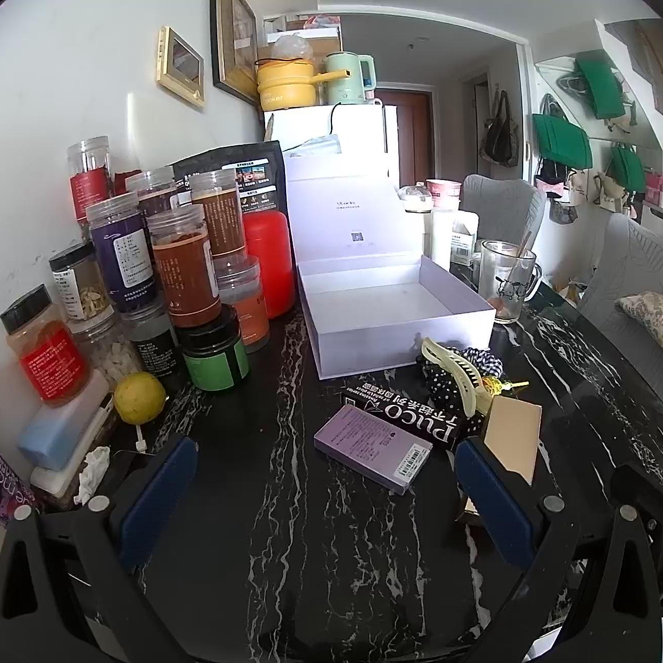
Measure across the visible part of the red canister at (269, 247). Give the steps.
True size ≈ 15.8 cm
Edges: (264, 210), (278, 315)
Size in pixels = √((278 - 264)² + (315 - 210)²) = 106 px
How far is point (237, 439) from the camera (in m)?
0.28
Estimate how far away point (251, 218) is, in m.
0.41
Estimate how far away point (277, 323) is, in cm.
46.0
